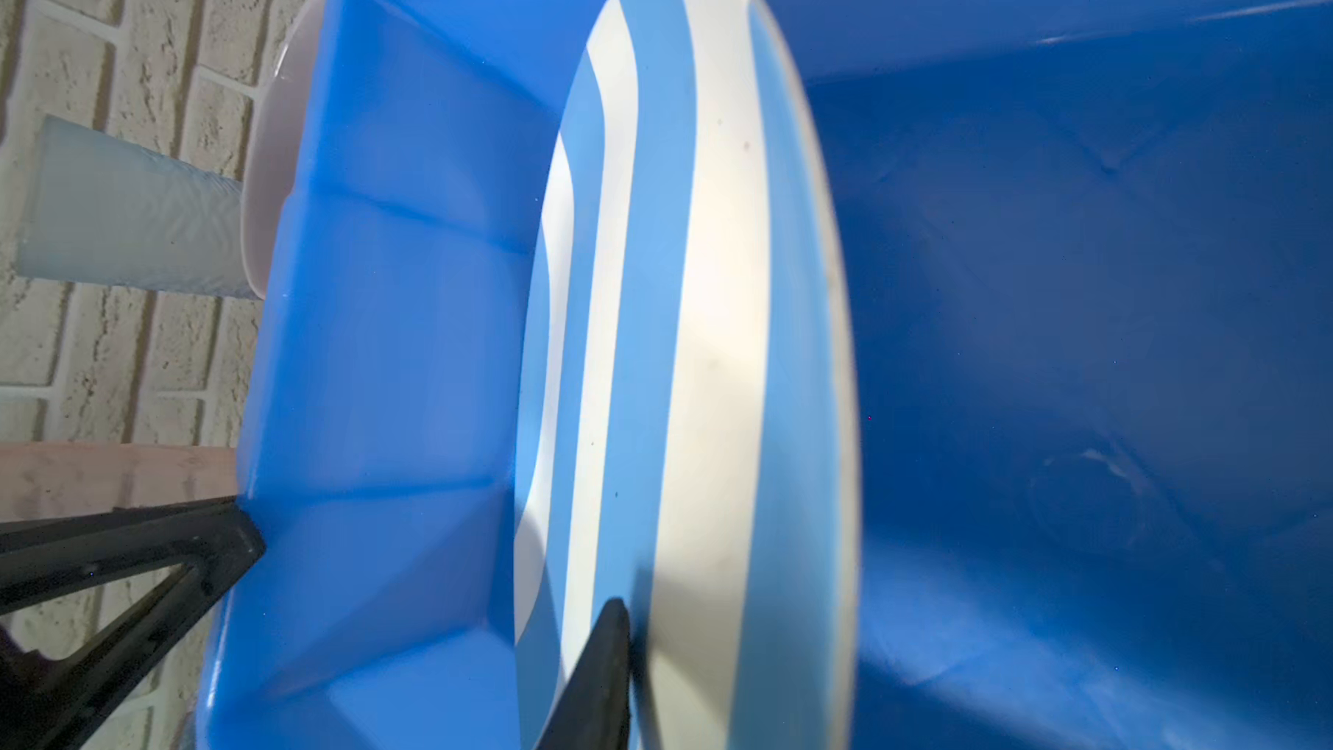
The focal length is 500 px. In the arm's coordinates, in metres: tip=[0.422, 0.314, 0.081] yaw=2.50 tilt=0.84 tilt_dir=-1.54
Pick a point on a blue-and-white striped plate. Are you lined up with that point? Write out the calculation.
Blue-and-white striped plate: at (689, 437)
Where the gripper would land if it went straight down: (797, 553)
Gap right in the picture ≈ 0.014 m (measured in the arm's xy plane; from this camera angle, the point appears left of the landing spot)
Gap up in the picture ≈ 0.033 m
Picture right, in the arm's axes = (cos(yaw), sin(yaw)) = (cos(2.50), sin(2.50)) = (-0.801, 0.598)
Picture up, in the arm's axes = (-sin(yaw), cos(yaw)) = (-0.598, -0.801)
Move = gap right × picture right + gap up × picture up = 0.014 × (-0.801, 0.598) + 0.033 × (-0.598, -0.801) = (-0.031, -0.018) m
Goal = tip + move = (0.422, 0.314) + (-0.031, -0.018) = (0.391, 0.296) m
Distance to move = √((-0.031)² + (-0.018)²) = 0.036 m
Lined up (within 0.02 m)? 0.036 ≥ 0.02, so no
